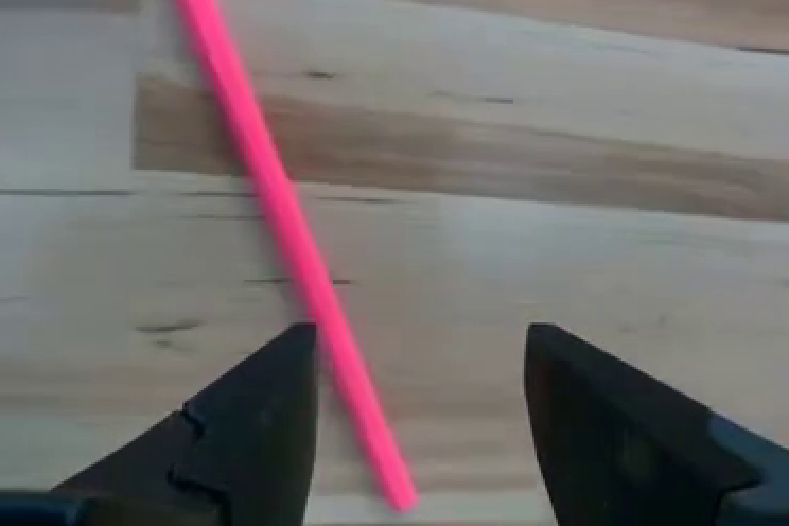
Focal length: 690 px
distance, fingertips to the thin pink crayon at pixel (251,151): 0.07 m
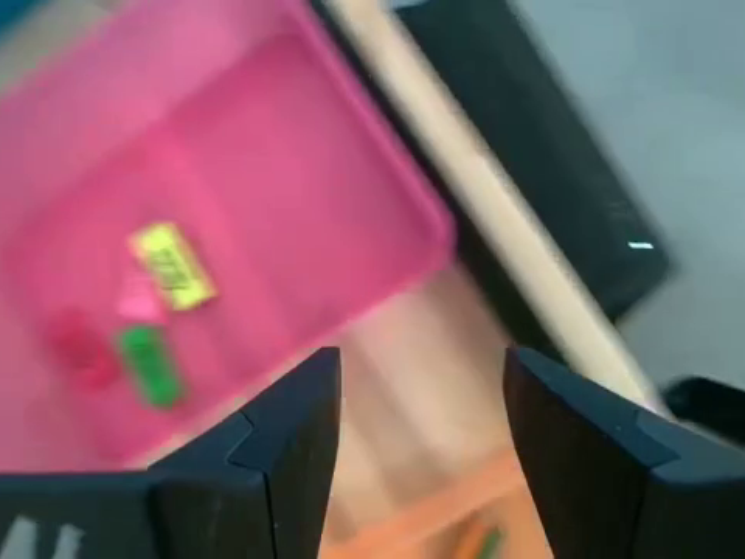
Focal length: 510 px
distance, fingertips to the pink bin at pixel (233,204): 0.21 m
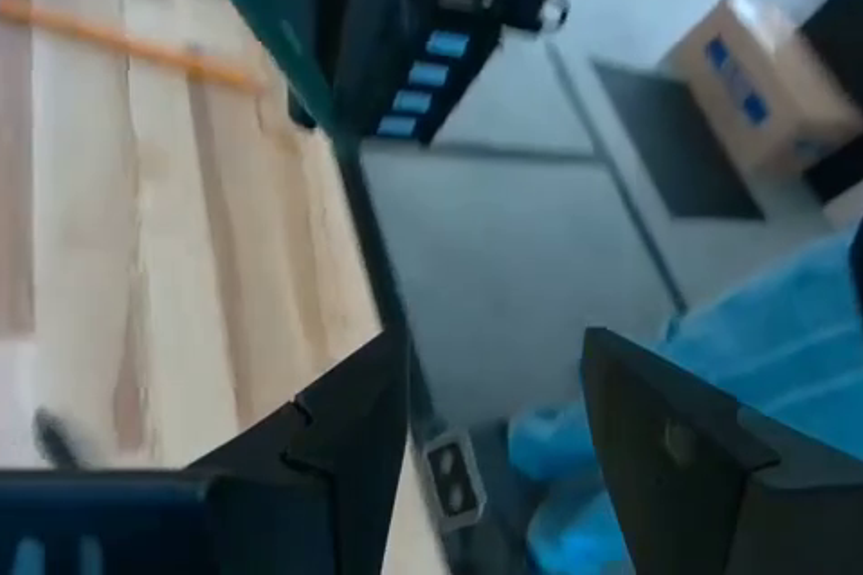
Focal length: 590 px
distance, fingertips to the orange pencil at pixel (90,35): 0.41 m
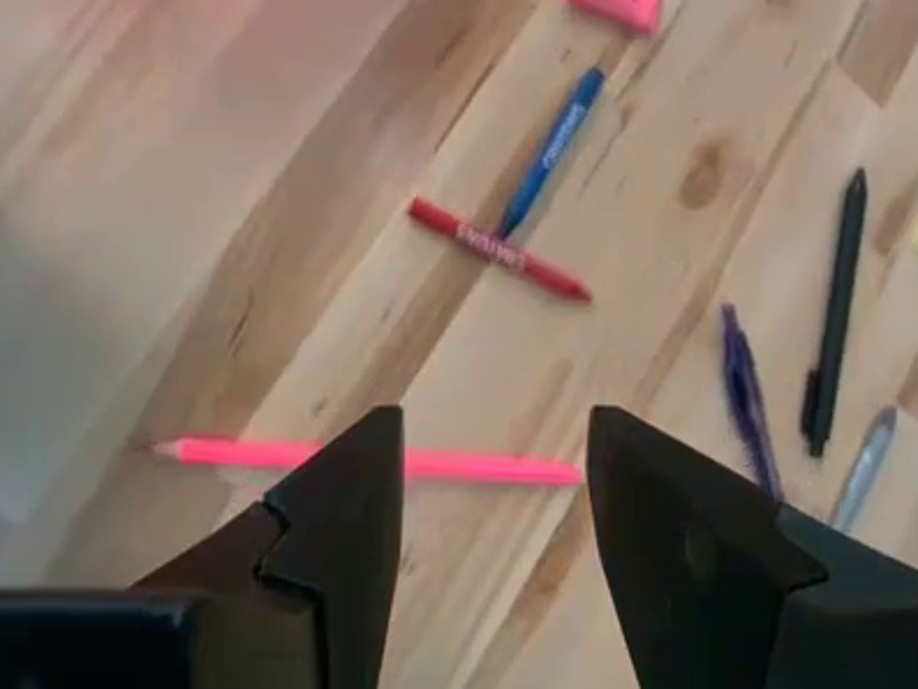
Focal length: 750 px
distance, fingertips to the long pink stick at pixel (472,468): 0.20 m
